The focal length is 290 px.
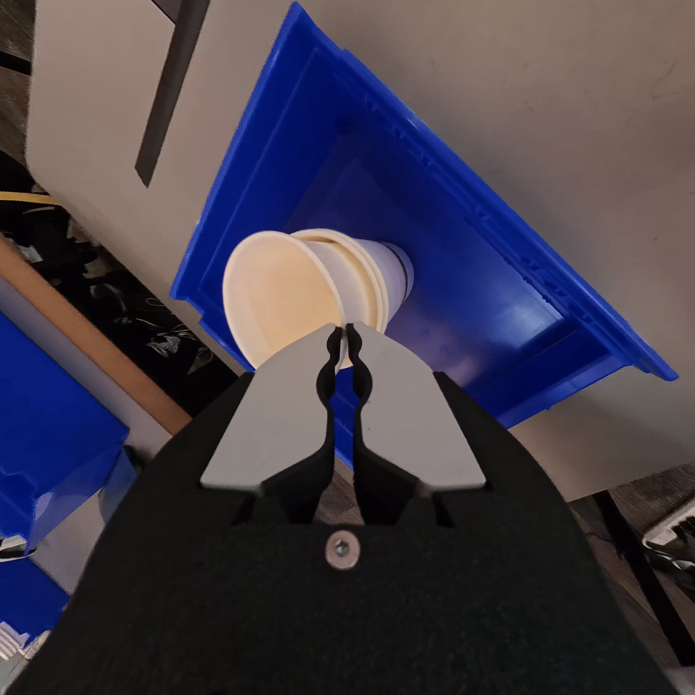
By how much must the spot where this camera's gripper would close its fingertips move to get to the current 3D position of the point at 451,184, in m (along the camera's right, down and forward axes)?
(0.067, -0.093, 0.040)

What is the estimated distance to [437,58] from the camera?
0.214 metres

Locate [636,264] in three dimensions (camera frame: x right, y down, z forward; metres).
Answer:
(0.219, -0.063, 0.221)

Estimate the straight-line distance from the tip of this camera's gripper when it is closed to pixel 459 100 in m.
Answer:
0.209

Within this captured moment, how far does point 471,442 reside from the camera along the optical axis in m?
0.072

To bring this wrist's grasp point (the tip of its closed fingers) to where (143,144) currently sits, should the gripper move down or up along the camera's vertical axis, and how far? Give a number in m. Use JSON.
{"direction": "up", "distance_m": 0.213}

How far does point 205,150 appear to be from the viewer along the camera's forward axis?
0.981ft

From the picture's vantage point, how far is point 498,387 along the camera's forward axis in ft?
0.920

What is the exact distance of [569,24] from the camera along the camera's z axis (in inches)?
7.35

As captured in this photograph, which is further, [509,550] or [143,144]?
[143,144]

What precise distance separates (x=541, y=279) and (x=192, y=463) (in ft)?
0.742

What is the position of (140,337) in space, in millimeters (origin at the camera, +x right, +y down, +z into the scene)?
(-726, -34, 1022)

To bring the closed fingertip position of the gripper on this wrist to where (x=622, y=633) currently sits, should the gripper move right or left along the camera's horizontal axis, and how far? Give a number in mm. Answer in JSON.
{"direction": "right", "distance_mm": 42}

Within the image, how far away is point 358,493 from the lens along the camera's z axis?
0.718ft

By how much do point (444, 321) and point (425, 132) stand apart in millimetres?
167

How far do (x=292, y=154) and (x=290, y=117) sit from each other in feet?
0.099

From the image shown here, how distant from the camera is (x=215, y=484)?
63 millimetres

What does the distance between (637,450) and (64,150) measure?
70.7 centimetres

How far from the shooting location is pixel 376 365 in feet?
0.322

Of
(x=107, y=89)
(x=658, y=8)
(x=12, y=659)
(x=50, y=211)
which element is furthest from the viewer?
(x=12, y=659)

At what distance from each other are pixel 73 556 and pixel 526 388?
3.318 ft

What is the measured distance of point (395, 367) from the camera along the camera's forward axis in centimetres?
9.7

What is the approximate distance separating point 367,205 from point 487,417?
240 millimetres

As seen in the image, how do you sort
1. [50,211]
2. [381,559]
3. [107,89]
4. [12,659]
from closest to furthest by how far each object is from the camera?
[381,559] < [107,89] < [50,211] < [12,659]

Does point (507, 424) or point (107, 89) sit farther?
point (107, 89)

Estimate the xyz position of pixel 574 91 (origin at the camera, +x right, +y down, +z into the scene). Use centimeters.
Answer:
(15.3, -17.3, 19.7)
